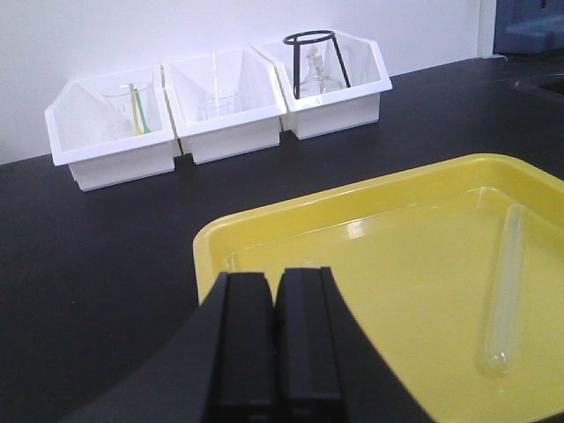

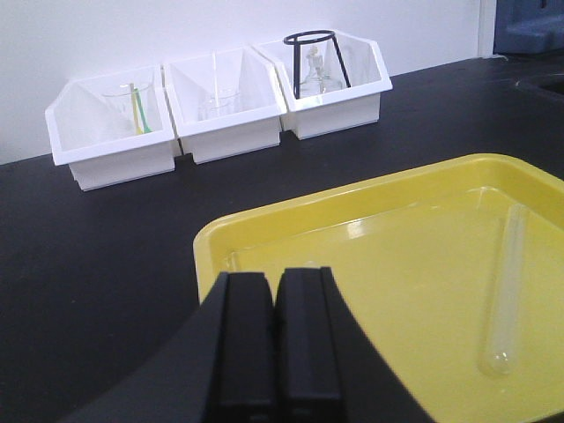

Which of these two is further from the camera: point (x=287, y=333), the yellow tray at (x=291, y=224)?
yellow tray at (x=291, y=224)
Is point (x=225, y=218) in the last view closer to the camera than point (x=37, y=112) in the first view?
Yes.
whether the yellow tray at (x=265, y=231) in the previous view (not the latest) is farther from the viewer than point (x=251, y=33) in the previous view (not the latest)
No.
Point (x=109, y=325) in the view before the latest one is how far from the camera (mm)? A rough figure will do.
368
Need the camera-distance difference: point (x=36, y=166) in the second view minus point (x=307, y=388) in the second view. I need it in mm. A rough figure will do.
662
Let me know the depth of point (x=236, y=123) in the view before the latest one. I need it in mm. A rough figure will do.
599
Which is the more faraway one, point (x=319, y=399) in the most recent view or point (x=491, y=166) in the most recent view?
point (x=491, y=166) in the most recent view
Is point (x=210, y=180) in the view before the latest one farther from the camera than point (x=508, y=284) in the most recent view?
Yes.
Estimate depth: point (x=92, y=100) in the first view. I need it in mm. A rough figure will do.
745
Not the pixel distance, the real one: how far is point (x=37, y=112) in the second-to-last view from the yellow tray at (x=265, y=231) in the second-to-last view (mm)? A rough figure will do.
542
